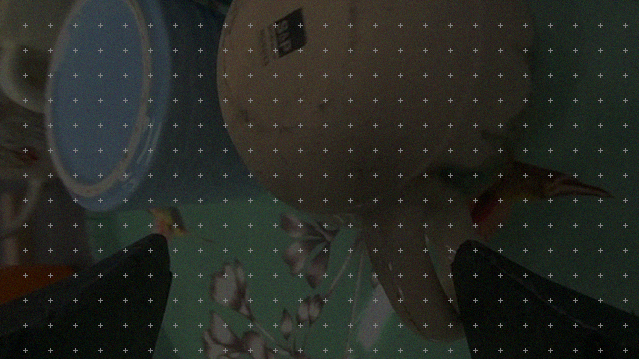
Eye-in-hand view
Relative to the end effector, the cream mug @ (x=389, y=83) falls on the right.
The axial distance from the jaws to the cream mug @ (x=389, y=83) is 1 centimetre.
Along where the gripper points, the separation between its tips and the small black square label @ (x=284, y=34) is 3 centimetres.
